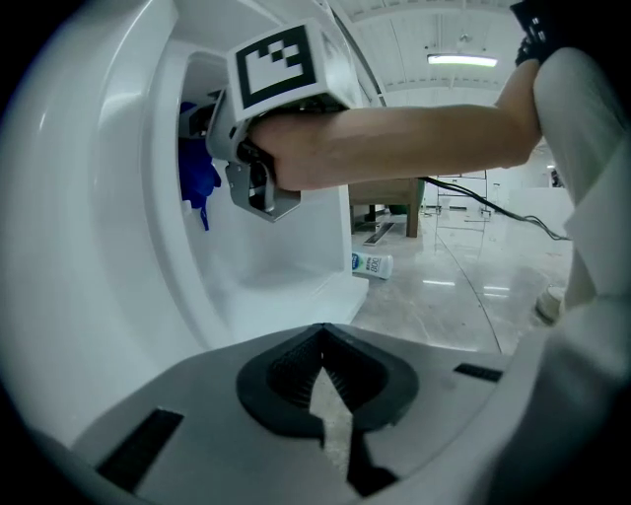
Prompt: Which one's nearer, point column 322, row 300 or point column 286, row 283?
Response: point column 322, row 300

Prompt: Does point column 334, row 339 fall at a range of less than 0.1 metres from the camera?
Response: yes

Prompt: Along the viewing direction, how far away is point column 342, row 299 in meters? Just the number.
Response: 0.250

Prompt: Estimate depth: point column 454, row 280. (Unit: meters) Just the number.
Response: 0.322

Prompt: Judging from the image, how far is point column 342, row 299 from point column 286, row 283 in meters? Just the number.
Response: 0.111

Prompt: Distance of point column 402, row 140 from camera < 0.042 metres?
Response: no

Prompt: Estimate how far from the lens point column 387, row 139 is. (Unit: meters) Just the number.
Response: 0.091

Prompt: If I drew a straight line from point column 334, row 339 to point column 402, row 140, how long would it be in meters? Just the number.
Response: 0.142

